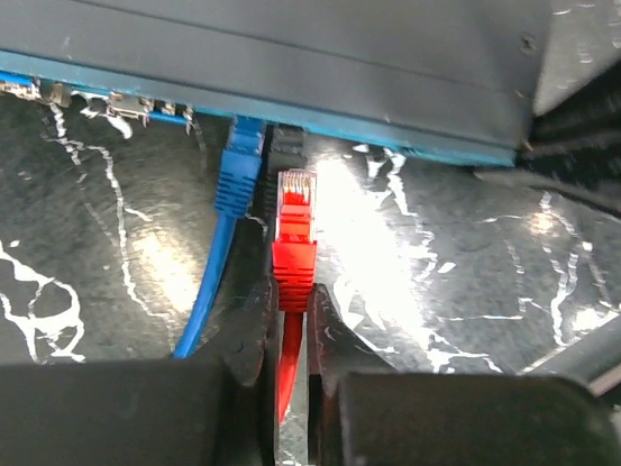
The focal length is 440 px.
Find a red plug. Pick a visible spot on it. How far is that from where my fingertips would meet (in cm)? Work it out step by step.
Where the fingertips would meet: at (296, 293), depth ≈ 14.9 cm
Red plug: at (294, 244), depth ≈ 13.3 cm
Ahead = object depth − fingertip depth = 13.3 − 14.9 = -1.6 cm
Right of the fingertips ≈ 0.0 cm
Down from the fingertips ≈ -1.7 cm
Total distance = √(ahead² + right² + down²) = √((-1.6)² + 0.0² + (-1.7)²) = 2.3 cm
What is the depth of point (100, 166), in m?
0.161
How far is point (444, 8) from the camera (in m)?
0.124
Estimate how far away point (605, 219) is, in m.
0.189
